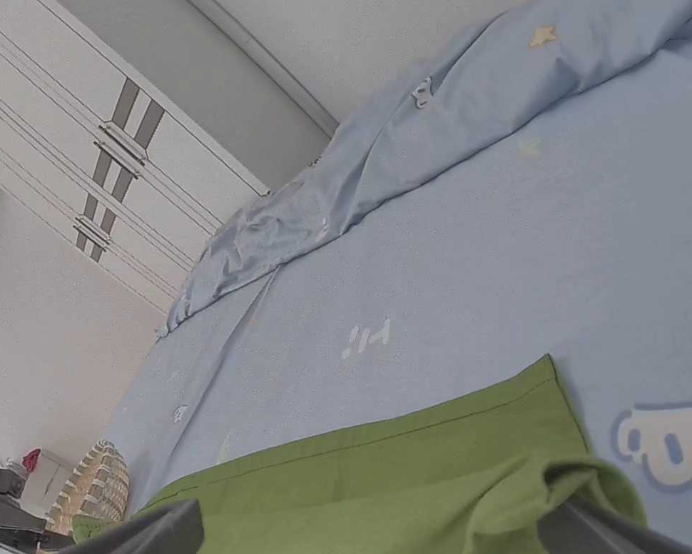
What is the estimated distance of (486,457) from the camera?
0.15 metres

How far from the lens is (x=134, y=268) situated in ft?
6.81

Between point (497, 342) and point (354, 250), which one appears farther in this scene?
point (354, 250)

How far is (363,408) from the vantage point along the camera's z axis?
24.6 centimetres

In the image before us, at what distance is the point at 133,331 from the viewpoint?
2477mm

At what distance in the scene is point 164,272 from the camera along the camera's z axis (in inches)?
78.26

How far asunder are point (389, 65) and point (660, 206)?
4.605ft

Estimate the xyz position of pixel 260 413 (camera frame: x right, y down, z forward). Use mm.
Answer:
(-86, 134, 346)

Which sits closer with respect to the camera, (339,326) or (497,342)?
(497,342)

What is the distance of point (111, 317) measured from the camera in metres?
2.42

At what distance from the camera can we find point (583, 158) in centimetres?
25.5

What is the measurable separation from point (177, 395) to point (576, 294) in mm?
634

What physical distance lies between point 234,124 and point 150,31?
0.49 m

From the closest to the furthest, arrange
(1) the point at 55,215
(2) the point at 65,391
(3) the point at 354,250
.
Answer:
(3) the point at 354,250
(1) the point at 55,215
(2) the point at 65,391

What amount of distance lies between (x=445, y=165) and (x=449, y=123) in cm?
5.1

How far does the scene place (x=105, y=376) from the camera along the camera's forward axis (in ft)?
8.66

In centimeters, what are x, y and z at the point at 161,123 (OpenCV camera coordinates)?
(-65.7, -56.0, 121.9)

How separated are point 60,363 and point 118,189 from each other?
2.06 meters

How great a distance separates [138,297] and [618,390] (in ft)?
8.85

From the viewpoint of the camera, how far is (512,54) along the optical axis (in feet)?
1.20

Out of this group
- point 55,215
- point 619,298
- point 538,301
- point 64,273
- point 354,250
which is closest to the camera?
point 619,298

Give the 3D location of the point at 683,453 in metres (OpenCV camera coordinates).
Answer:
(0.126, 0.062, 0.096)

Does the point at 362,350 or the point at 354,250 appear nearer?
the point at 362,350
